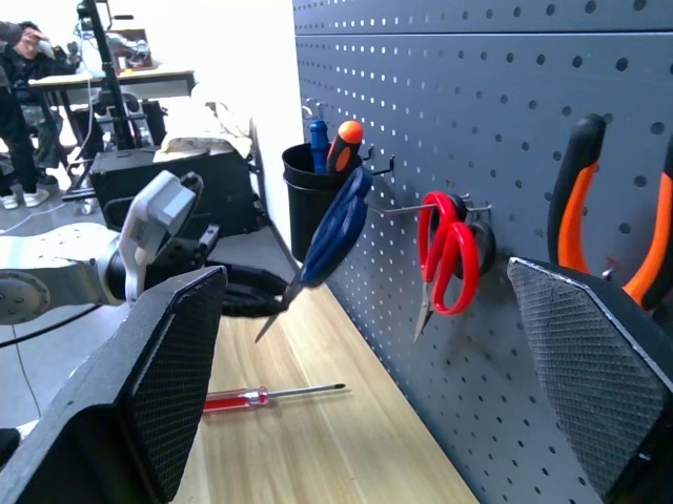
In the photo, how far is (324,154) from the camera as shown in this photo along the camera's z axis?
42.6 cm

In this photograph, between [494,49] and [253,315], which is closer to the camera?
[494,49]

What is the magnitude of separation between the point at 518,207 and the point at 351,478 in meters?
0.308

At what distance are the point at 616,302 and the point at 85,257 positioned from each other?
35.5 cm

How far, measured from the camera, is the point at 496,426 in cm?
33.6

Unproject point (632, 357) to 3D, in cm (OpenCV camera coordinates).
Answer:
(4.6, 1.7, 6.3)

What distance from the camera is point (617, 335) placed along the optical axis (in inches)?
2.60

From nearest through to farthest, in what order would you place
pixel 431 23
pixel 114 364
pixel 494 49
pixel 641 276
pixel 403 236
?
pixel 114 364 < pixel 641 276 < pixel 494 49 < pixel 431 23 < pixel 403 236

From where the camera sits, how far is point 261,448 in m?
0.444

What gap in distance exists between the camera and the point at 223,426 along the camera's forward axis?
47.3cm

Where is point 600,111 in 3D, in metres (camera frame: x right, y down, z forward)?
(0.129, -0.065, 0.197)

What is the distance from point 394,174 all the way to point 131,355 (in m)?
0.367

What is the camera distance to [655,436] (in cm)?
6.1

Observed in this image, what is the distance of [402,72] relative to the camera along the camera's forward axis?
1.171 ft

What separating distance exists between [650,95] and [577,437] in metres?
0.167

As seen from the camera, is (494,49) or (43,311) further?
(43,311)

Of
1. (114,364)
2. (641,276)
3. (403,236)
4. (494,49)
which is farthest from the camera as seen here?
(403,236)

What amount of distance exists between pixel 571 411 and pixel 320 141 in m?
0.376

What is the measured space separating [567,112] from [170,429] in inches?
9.16

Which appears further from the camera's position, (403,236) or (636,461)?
(403,236)

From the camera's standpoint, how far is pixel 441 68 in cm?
30.6

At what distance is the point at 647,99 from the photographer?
177mm

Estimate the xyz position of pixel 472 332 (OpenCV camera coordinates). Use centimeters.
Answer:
(11.5, 6.9, 33.7)
